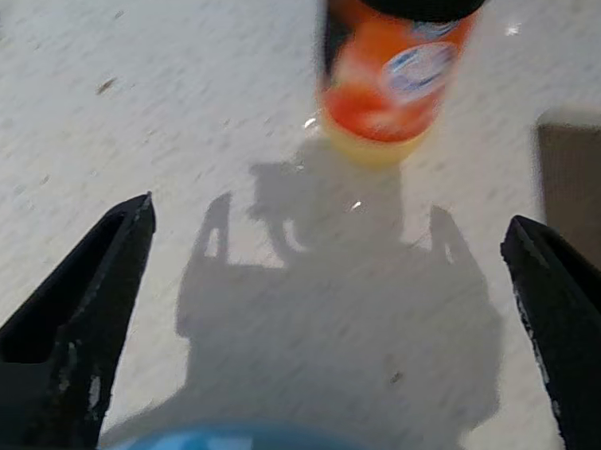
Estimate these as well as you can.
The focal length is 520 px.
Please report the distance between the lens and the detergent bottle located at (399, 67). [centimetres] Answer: 19.8 centimetres
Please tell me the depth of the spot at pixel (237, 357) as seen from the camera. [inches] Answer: 8.2 inches
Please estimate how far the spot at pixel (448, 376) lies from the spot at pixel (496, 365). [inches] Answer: 0.8 inches
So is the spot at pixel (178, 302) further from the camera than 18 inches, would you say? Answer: no
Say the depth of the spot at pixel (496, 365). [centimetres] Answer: 20.9 centimetres
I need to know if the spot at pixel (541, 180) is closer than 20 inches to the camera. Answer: yes
